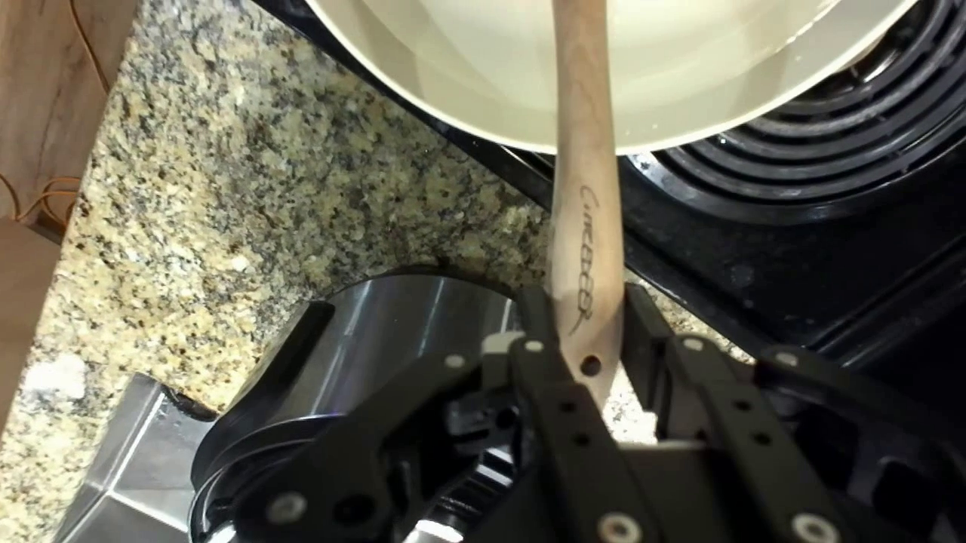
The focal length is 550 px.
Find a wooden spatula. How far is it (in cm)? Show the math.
Position in the image: (588, 218)
Edges: (552, 205), (621, 205)
Apparent size = 621 - 552 = 69 px
True size ≈ 2.0 cm
Depth = focal length * true size / apparent size = 550 * 2.0 / 69 = 15.9 cm
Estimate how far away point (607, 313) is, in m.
0.16
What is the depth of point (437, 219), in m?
0.41
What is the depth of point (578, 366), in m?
0.16
